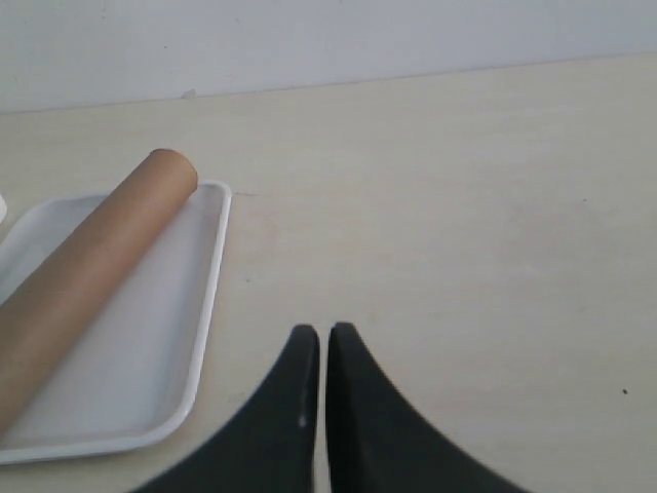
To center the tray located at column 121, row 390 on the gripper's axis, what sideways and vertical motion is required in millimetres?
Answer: 126 millimeters left and 137 millimeters down
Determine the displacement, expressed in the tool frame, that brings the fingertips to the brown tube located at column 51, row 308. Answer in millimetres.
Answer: 174 millimeters left, 93 millimeters down and 189 millimeters forward
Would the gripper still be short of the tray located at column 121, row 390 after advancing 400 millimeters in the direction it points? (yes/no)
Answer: no
